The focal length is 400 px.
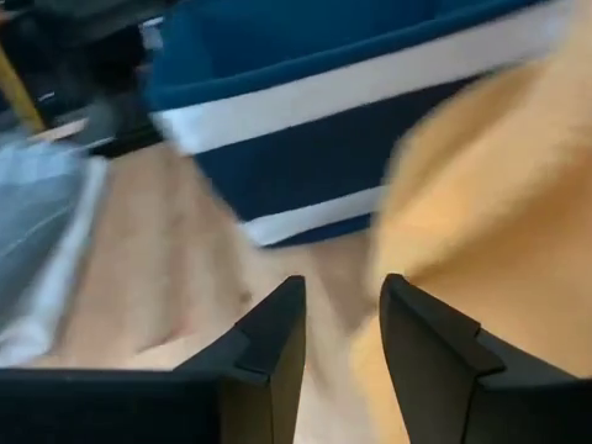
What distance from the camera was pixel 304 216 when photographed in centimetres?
26.5

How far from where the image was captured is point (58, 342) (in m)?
0.283

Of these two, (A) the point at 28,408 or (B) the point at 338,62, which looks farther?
(B) the point at 338,62

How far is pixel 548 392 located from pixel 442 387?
1.04 inches

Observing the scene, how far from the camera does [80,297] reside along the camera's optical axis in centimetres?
31.5

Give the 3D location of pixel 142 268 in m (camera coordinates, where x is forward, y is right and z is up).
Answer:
(0.325, -0.126, -0.038)

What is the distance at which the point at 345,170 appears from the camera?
0.236m

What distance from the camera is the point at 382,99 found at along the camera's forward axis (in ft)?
0.660

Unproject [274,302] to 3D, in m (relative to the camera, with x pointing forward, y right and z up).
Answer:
(0.085, -0.005, -0.017)

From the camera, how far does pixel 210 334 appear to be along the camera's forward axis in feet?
0.836

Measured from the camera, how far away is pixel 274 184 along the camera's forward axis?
0.776ft

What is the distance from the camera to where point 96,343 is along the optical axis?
0.899 feet

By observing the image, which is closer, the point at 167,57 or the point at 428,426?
the point at 428,426

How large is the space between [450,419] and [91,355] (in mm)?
266

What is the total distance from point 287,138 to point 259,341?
0.515ft

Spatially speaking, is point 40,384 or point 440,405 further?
point 440,405

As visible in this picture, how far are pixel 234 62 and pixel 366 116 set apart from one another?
0.931ft
